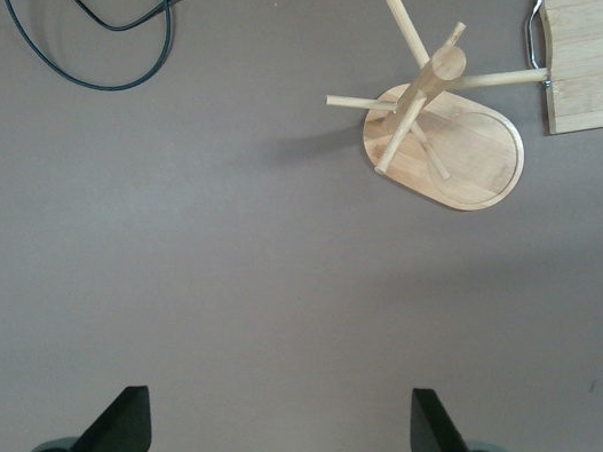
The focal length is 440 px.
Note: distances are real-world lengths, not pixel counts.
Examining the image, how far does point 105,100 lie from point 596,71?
0.648 m

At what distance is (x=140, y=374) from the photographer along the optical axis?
64.2 centimetres

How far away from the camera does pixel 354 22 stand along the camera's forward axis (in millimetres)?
595

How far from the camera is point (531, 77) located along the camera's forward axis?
0.348m

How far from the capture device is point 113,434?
122 millimetres

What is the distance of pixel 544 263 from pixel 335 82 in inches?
14.85

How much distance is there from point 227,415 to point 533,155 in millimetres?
566

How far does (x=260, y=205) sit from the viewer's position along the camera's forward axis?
2.022 ft

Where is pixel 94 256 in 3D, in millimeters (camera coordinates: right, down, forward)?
(-295, 44, 633)

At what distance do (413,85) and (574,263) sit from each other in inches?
15.54

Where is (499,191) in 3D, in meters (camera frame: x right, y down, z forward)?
(0.264, -0.046, 0.589)

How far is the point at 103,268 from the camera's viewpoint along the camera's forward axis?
2.078 ft

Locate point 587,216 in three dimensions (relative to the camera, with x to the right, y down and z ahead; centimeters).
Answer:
(38.9, -1.2, 59.4)

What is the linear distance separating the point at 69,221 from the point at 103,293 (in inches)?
4.44

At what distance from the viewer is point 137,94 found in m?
0.615

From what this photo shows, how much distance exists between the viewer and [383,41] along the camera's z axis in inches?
23.39

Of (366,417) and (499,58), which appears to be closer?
(499,58)

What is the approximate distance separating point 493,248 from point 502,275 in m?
0.039

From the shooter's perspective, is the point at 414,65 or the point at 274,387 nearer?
the point at 414,65

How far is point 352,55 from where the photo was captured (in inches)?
23.53

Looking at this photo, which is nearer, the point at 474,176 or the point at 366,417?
the point at 474,176
